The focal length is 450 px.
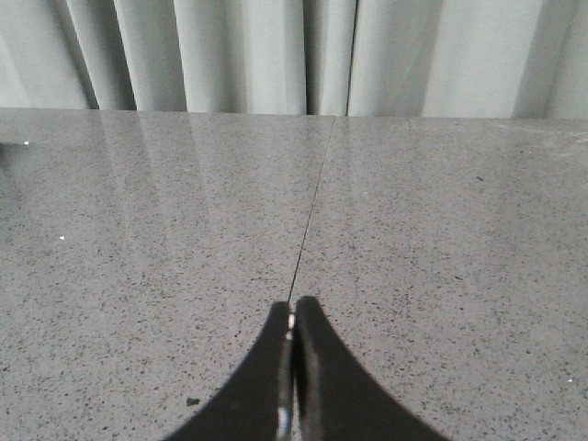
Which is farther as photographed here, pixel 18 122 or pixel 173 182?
pixel 18 122

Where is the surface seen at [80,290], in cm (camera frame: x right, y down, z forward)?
(-16.1, 6.2, 34.7)

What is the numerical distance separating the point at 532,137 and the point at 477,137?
6.6 cm

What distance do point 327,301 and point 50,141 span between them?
0.478 m

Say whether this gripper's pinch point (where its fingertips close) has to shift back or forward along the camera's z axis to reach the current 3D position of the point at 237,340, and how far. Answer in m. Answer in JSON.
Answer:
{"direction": "forward", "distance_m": 0.182}

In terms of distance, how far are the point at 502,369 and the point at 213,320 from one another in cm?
18.6

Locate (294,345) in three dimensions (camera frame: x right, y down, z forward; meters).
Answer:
(0.001, 0.027, 0.090)

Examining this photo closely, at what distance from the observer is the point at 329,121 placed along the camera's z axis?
0.642 meters

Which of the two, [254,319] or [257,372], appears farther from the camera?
[254,319]

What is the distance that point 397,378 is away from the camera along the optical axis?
0.268 m

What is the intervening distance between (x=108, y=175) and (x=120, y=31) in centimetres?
27.5

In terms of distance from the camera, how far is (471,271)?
0.350 m

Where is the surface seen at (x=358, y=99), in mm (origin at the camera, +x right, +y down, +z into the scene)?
(97, -158, 648)

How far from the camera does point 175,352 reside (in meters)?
0.292

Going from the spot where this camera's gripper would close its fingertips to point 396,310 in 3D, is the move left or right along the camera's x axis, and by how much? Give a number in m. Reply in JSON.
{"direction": "right", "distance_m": 0.071}

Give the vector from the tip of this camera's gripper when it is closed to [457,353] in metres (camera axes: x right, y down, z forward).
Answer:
(0.100, 0.057, 0.167)

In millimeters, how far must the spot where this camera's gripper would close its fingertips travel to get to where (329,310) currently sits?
207

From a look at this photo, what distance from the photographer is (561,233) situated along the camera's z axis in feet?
1.275

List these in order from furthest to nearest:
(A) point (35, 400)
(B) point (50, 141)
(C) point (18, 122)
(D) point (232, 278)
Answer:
(C) point (18, 122) → (B) point (50, 141) → (D) point (232, 278) → (A) point (35, 400)

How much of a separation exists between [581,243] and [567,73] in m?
0.342

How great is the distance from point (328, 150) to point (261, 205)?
0.149 m

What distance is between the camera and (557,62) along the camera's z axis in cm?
60.6

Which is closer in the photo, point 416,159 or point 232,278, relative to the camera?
point 232,278

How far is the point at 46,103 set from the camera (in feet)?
2.471

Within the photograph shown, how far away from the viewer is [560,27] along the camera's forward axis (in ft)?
1.896

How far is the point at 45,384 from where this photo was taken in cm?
27.5

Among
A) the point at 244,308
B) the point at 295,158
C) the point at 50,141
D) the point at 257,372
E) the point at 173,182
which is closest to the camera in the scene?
the point at 257,372
